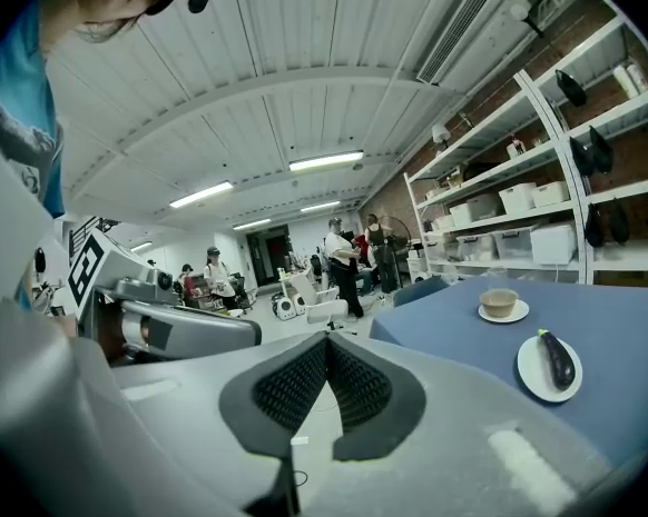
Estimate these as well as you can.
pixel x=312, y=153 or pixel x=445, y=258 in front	Pixel x=445, y=258
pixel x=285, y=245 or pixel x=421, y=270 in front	Pixel x=421, y=270
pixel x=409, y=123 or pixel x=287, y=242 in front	Pixel x=409, y=123
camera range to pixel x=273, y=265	479 centimetres
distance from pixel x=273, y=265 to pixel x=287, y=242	77 centimetres
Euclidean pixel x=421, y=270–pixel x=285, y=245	358 centimetres
